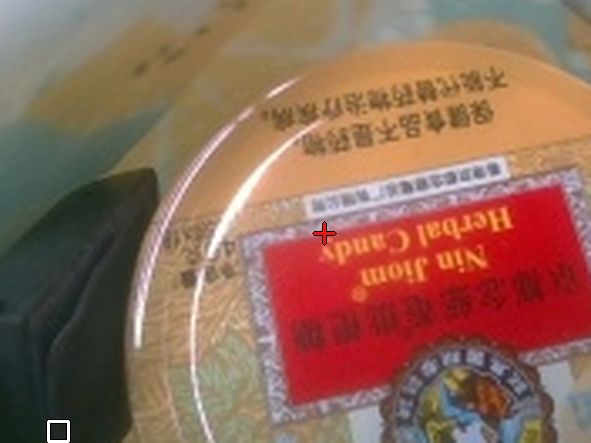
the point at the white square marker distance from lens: 2.6 inches
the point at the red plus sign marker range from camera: 2.6 inches
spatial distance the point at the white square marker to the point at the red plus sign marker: 1.1 inches
